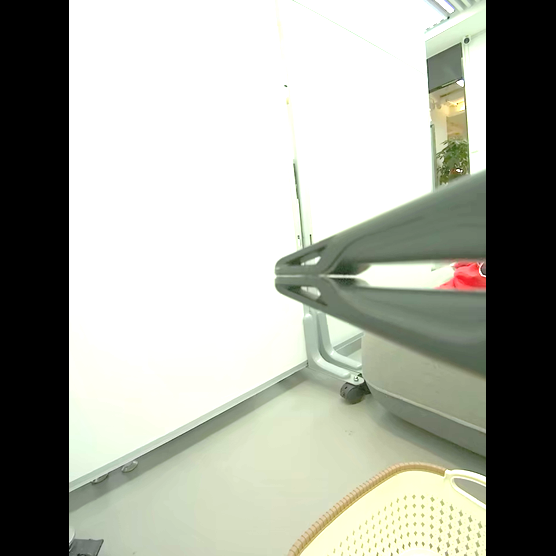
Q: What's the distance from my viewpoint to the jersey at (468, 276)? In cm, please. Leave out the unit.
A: 56.2
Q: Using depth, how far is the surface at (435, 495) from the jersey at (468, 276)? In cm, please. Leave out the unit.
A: 39.1
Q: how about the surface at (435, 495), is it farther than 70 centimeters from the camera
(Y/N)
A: N.
